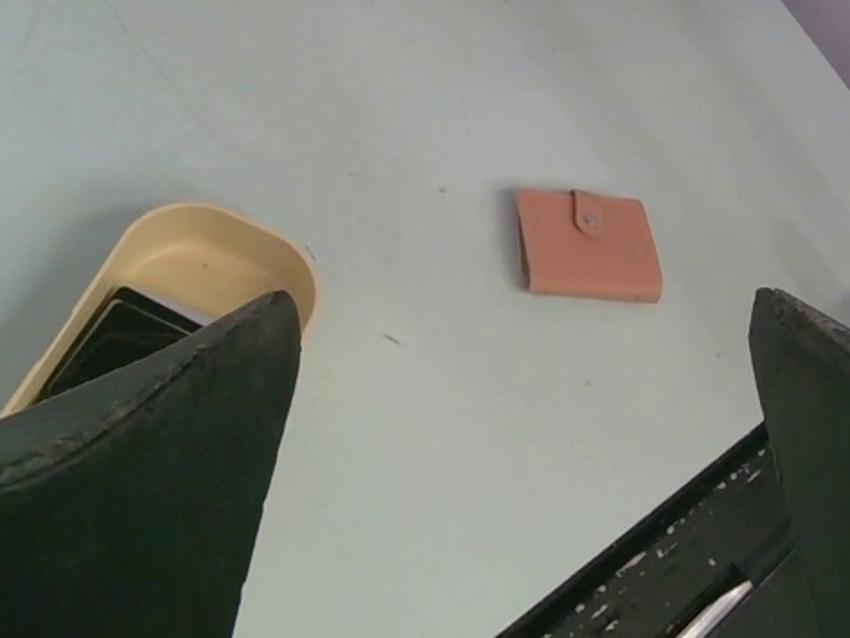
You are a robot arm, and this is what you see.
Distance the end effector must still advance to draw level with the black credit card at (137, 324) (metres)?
Looks like 0.118 metres.
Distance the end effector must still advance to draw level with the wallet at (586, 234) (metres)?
Looks like 0.250 metres.
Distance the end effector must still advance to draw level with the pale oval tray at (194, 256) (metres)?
Looks like 0.167 metres.
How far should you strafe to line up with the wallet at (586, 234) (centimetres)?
Around 4.2 centimetres to the right.
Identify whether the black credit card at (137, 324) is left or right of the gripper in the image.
Should be left.
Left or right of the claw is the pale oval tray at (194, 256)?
The pale oval tray at (194, 256)? left.
